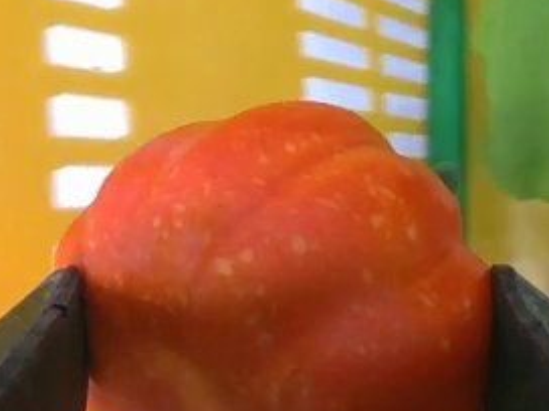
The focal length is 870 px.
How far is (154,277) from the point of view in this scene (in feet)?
0.397

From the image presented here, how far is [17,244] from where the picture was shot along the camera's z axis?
179 mm

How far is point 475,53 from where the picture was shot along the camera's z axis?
324 millimetres

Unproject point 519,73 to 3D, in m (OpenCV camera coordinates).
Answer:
(0.085, -0.047, 0.297)

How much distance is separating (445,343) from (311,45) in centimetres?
16.5

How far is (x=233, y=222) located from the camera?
0.119 m

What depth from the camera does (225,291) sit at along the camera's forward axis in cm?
11.5

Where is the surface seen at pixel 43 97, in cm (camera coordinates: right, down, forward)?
(-5.0, -2.4, 18.7)

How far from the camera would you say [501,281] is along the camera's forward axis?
0.429 ft

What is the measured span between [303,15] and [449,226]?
0.493ft

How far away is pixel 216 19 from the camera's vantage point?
0.770 feet

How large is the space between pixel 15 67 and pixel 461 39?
197mm

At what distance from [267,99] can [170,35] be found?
0.040 m

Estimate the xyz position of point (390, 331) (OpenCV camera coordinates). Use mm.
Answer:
(16, 17, 118)

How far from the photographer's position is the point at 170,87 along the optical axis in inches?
8.63

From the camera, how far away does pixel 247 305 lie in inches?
4.51

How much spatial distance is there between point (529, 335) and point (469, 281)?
19 mm
